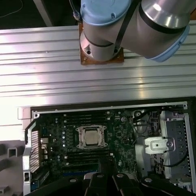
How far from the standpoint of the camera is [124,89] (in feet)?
1.924

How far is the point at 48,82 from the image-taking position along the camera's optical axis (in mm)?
584

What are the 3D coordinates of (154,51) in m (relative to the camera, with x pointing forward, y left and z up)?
(0.395, -0.139, 0.113)

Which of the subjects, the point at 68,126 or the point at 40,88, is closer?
the point at 68,126

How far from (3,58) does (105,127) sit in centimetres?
44.8

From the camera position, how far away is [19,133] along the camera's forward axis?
0.557 metres

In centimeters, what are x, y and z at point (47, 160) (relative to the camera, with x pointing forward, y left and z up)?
(52.2, 16.5, -20.3)

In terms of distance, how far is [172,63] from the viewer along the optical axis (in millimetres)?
601

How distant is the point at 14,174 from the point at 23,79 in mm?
327

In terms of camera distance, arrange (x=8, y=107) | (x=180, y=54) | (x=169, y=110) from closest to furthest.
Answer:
(x=169, y=110)
(x=8, y=107)
(x=180, y=54)

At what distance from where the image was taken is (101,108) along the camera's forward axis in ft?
1.323

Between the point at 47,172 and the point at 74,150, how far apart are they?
0.103m

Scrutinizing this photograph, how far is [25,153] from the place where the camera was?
1.278 feet

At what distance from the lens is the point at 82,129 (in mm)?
539

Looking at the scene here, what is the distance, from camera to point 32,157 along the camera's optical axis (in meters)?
0.425

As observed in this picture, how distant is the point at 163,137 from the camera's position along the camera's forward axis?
0.467 metres

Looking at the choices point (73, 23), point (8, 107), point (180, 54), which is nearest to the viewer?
point (8, 107)

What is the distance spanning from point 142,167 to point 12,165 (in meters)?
0.435

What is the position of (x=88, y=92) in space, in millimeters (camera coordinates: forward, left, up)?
(583, 33, 18)

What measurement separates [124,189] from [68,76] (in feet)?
1.732

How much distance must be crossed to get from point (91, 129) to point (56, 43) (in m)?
0.344

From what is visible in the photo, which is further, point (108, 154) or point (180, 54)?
point (180, 54)
